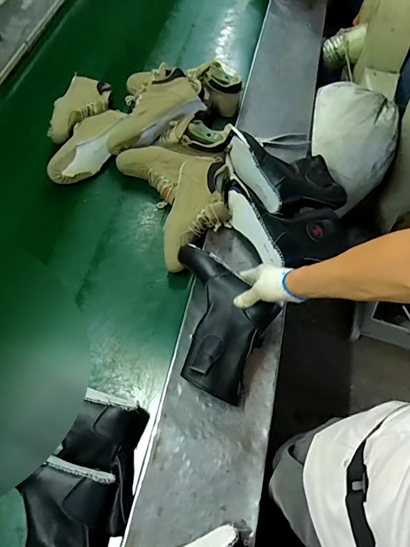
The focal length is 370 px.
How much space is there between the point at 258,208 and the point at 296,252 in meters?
0.14

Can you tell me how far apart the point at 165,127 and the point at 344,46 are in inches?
31.63

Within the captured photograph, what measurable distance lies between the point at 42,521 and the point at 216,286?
52.0cm

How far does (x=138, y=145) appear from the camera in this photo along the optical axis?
1.01 m

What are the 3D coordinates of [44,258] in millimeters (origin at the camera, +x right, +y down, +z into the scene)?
(-403, -38, 919)

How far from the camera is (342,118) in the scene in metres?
1.13

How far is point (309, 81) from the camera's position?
4.228 feet

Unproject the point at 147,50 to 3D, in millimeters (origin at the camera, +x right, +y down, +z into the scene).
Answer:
(-212, -828, 1356)

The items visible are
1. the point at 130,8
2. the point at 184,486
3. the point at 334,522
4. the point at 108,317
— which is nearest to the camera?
the point at 334,522

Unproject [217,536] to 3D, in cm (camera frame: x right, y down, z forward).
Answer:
(2.1, 44.0, 61.2)

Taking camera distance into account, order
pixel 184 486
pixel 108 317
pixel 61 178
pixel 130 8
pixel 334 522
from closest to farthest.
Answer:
pixel 334 522
pixel 184 486
pixel 108 317
pixel 61 178
pixel 130 8

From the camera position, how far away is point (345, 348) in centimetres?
150.3

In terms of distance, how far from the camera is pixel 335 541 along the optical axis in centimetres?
40.2

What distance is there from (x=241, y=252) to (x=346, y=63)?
0.93m

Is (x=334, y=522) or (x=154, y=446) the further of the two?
(x=154, y=446)

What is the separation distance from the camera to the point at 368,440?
1.246 ft

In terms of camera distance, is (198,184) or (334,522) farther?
(198,184)

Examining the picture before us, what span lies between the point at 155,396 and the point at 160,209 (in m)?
0.50

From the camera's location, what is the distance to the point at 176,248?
88.6 cm

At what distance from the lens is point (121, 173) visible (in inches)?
41.08

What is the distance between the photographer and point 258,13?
149.6cm

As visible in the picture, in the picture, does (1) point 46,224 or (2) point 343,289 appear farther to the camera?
(1) point 46,224

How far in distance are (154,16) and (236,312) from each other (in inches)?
49.77
